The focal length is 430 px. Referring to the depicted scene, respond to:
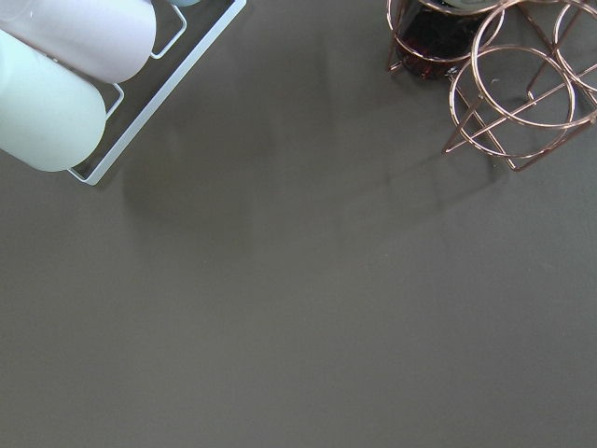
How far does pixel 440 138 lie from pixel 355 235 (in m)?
0.11

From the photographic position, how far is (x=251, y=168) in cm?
38.7

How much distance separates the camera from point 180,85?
40.6 cm

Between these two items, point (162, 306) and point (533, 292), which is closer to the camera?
point (533, 292)

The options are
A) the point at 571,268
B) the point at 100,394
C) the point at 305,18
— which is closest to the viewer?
the point at 571,268

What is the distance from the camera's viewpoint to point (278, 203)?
380mm

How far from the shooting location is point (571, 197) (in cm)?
35.6

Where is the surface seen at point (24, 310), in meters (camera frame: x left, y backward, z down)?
(0.247, -0.390, 0.076)

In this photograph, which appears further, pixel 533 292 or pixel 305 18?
pixel 305 18

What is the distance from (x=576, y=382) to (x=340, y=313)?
190 millimetres

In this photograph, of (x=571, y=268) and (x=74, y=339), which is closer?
(x=571, y=268)

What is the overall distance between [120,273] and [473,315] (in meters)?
0.30

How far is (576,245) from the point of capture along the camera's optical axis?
1.148ft

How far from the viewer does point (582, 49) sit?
1.225 ft

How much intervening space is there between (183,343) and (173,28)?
290 mm

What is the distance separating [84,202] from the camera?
39.9 cm

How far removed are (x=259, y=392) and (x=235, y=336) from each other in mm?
50

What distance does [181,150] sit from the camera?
397 mm

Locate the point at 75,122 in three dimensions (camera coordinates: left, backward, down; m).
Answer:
(0.150, -0.291, -0.070)

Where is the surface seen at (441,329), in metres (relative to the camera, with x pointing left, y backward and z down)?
(-0.116, -0.352, 0.084)

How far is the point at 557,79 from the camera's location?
0.37m

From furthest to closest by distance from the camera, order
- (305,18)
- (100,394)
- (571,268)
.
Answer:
(305,18) → (100,394) → (571,268)

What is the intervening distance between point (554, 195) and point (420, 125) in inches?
4.89
